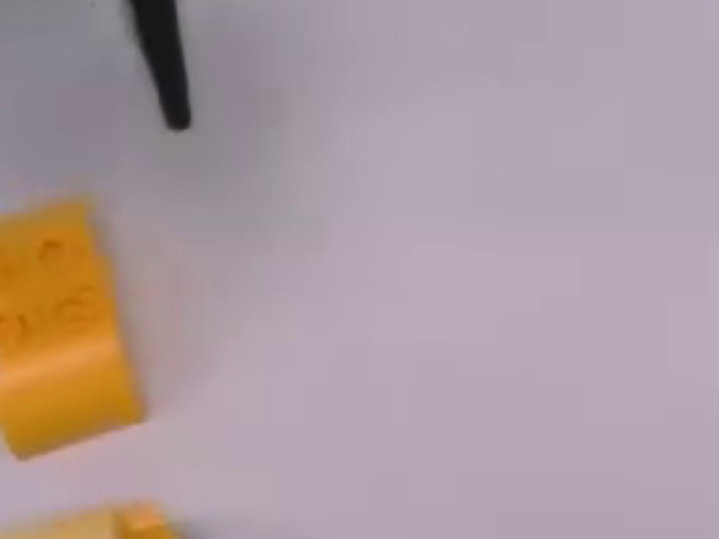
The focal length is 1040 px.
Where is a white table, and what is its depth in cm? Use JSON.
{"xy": [625, 326], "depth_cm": 27.4}
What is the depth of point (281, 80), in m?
0.298
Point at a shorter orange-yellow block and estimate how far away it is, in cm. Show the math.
Pixel: (48, 326)
Edge pixels: (18, 214), (74, 440)
Apparent size = √((74 - 18)² + (440 - 214)²) = 233 px
Actual size ≈ 5.6 cm
Depth = focal length · actual size / apparent size = 1040 · 5.6 / 233 = 25.0 cm
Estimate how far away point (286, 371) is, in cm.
26.1
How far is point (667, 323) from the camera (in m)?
0.275
